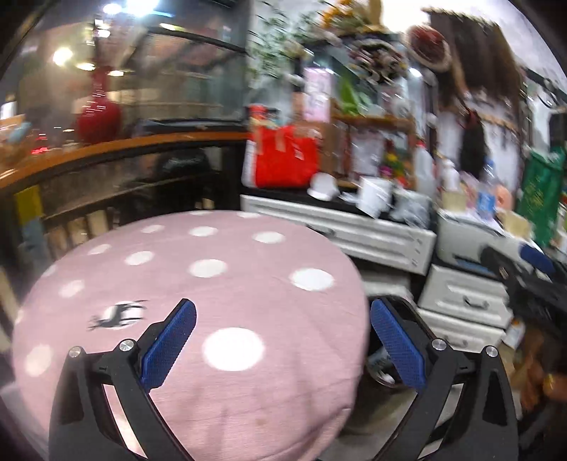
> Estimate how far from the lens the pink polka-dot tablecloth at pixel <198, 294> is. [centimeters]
31.8
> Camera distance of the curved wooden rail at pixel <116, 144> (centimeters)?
45.3
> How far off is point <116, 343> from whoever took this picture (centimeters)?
19.6
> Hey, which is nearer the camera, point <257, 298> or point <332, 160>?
point <257, 298>
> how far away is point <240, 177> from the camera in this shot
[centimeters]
140.8
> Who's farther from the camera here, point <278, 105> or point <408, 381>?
point <278, 105>
